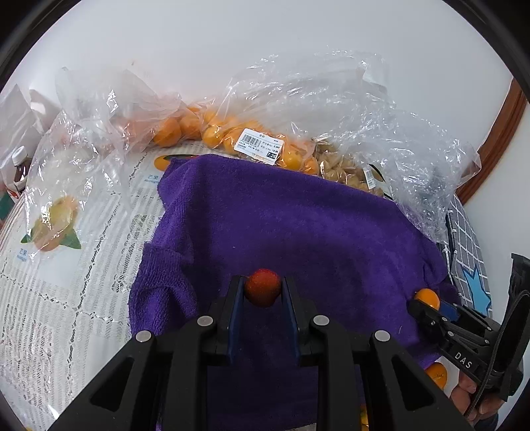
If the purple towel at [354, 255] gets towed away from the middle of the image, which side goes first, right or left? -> right
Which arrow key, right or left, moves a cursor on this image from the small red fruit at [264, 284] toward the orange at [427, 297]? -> right
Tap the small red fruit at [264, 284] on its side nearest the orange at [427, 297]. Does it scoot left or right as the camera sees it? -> left
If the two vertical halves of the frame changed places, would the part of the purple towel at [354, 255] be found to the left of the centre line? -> yes
